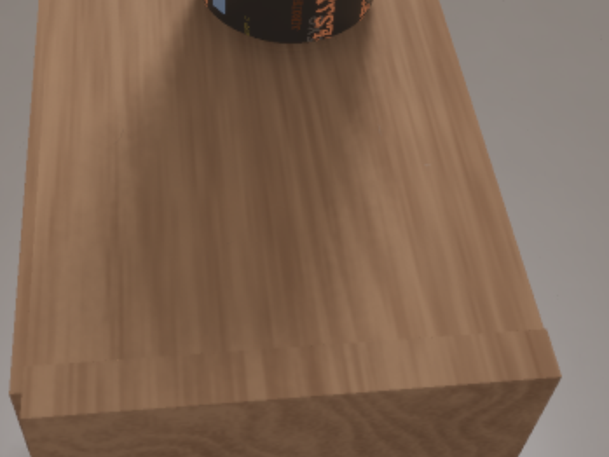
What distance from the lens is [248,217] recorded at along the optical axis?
313mm

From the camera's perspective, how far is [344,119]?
342 mm

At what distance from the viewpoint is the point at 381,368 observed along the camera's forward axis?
283mm

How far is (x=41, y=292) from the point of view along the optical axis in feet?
0.96

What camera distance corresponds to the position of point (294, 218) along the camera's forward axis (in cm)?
31.4

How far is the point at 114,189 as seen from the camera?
0.32 metres

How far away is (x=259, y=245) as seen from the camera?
307mm

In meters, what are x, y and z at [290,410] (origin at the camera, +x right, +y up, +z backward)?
(-0.004, -0.051, -0.282)

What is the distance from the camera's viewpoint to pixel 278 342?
287mm

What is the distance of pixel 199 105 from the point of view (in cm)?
34.1
